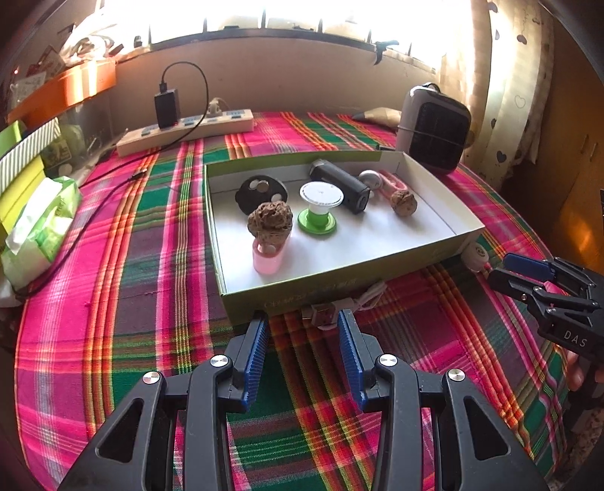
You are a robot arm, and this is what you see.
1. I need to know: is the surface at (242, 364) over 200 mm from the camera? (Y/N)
N.
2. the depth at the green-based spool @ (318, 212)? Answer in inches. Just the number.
7.1
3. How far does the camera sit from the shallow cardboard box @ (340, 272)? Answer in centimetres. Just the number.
12.7
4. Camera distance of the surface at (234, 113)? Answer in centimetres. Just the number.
35.1
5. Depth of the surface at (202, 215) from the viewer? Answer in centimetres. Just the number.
19.5
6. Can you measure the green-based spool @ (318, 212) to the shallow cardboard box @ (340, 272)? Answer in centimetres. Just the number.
7.0
